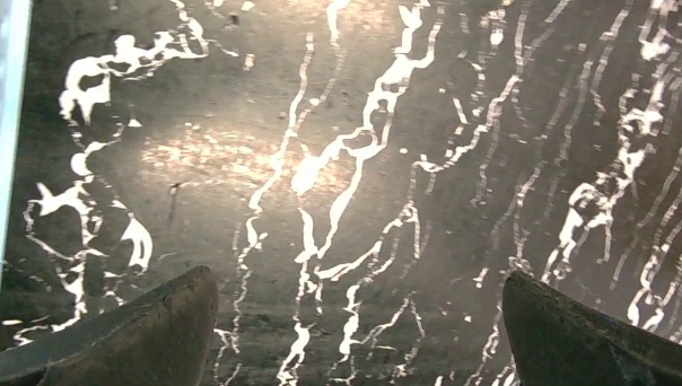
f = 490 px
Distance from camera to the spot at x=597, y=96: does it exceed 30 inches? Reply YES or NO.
NO
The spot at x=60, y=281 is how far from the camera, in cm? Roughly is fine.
23 centimeters
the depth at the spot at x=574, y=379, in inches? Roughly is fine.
4 inches
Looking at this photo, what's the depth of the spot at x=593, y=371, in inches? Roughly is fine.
3 inches
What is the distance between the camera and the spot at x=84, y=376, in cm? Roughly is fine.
8 centimeters
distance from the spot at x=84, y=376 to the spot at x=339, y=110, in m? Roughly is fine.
0.19 meters
